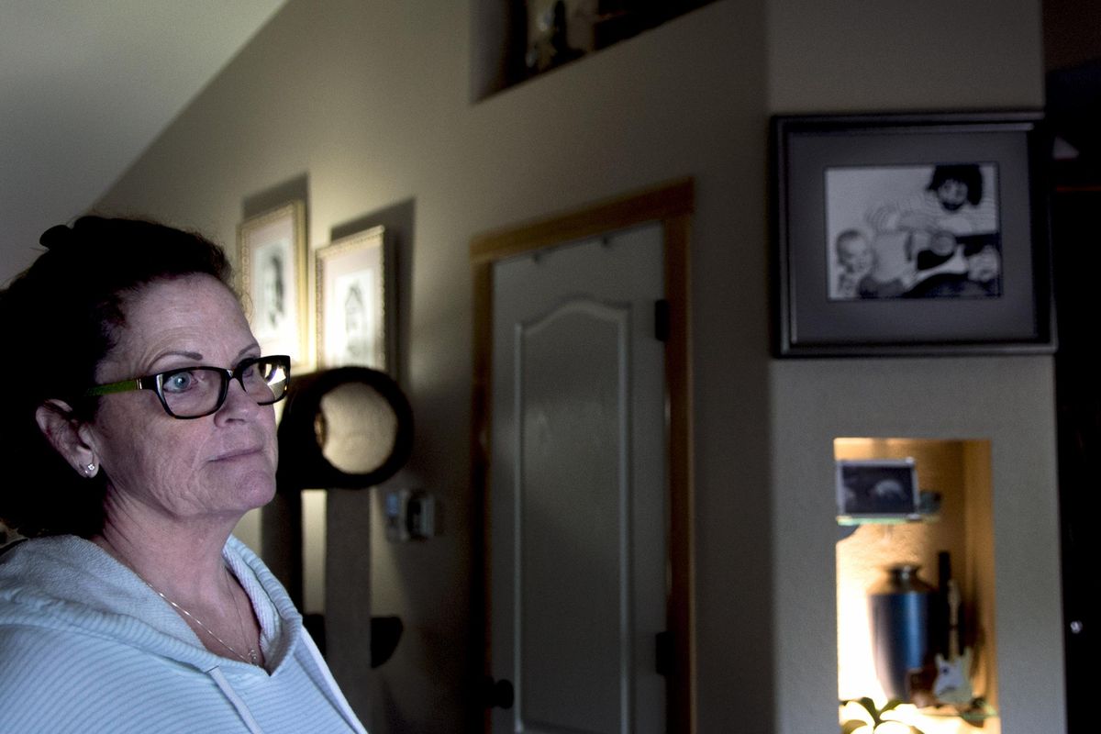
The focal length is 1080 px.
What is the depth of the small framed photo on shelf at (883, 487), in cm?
250.4
